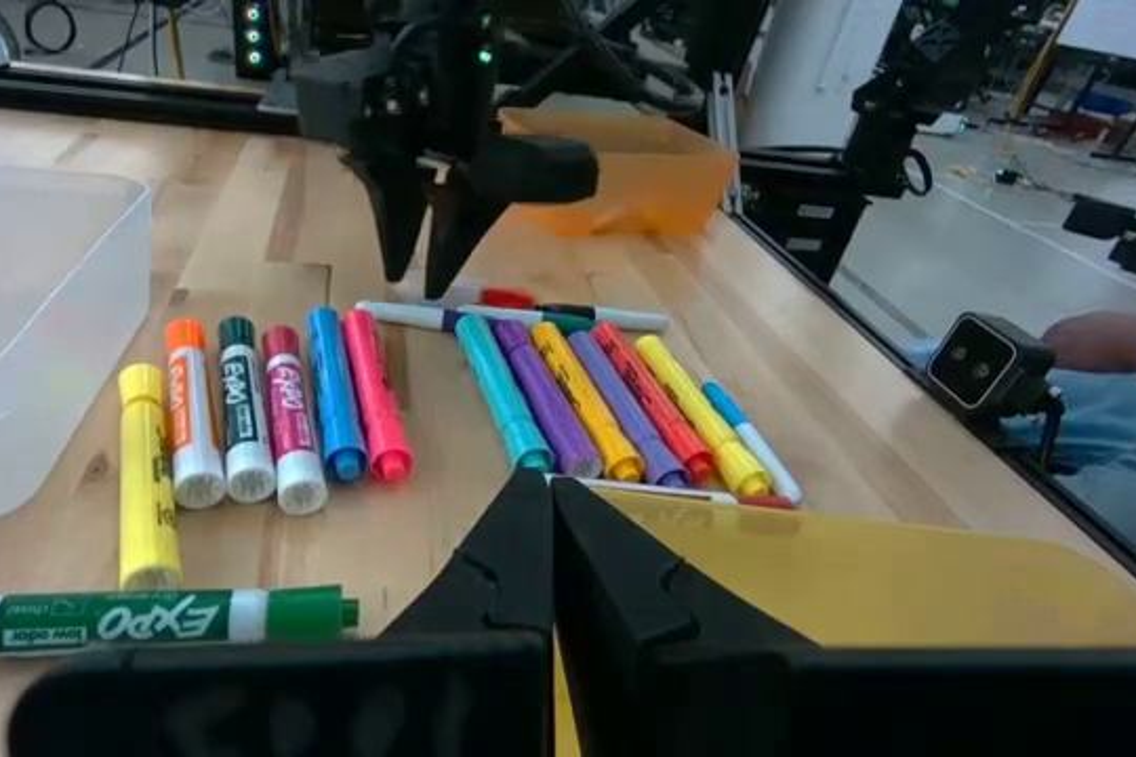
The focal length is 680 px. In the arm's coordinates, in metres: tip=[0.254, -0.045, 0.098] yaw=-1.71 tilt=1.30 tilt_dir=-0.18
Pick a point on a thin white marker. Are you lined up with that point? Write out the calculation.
Thin white marker: pixel (520, 316)
Where the gripper would land, going straight down: below the picture
Offset right in the picture ≈ 0.023 m
Offset up in the picture ≈ 0.272 m
Picture right, in the arm's axes = (cos(yaw), sin(yaw)) = (cos(-1.71), sin(-1.71)) = (-0.139, -0.990)
Picture up, in the arm's axes = (-sin(yaw), cos(yaw)) = (0.990, -0.139)
Move = offset right × picture right + offset up × picture up = 0.023 × (-0.139, -0.990) + 0.272 × (0.990, -0.139) = (0.266, -0.061) m
Goal = tip + move = (0.254, -0.045) + (0.266, -0.061) = (0.520, -0.106) m
Distance to move = √(0.266² + (-0.061)²) = 0.273 m
Lined up (within 0.02 m)? 0.273 ≥ 0.02, so no
